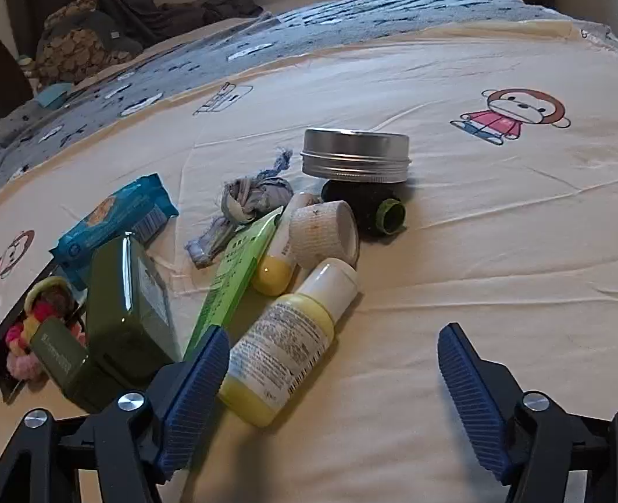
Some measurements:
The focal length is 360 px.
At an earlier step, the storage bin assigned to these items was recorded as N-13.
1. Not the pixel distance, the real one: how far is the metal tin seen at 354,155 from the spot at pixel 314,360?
11.1 cm
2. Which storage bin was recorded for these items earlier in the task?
The recorded storage bin was N-13.
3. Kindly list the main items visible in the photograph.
Yellow bottle, green tube, silver tin, knotted cloth, blue packet, dark green container, beige roll
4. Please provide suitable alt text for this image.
Assorted small household items lie on a cartoon-printed sheet in front of a gripper.
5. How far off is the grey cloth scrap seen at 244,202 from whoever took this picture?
21.5 cm
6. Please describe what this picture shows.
A gripper with two dark jaws is positioned over a cream sheet printed with cartoon monkeys, on which a cluster of small items, including bottles, tubes and tins, has been gathered.
